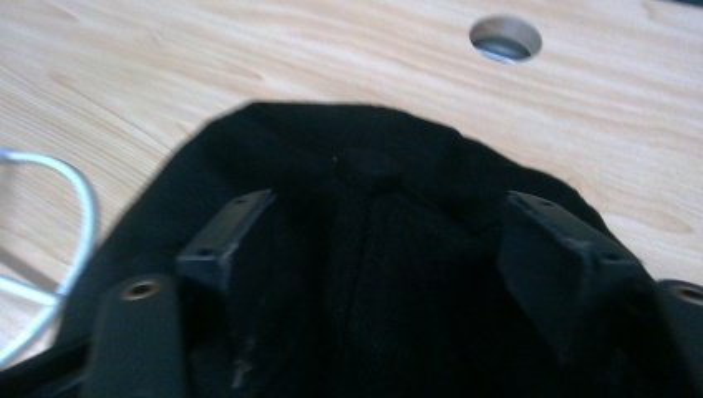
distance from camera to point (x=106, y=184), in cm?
approximately 21.1 cm
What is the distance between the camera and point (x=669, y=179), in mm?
approximately 198 mm
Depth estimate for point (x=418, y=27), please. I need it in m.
approximately 0.273 m
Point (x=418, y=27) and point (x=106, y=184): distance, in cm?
approximately 23.9 cm
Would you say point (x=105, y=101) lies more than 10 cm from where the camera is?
yes
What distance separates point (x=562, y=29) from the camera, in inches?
approximately 10.4 in
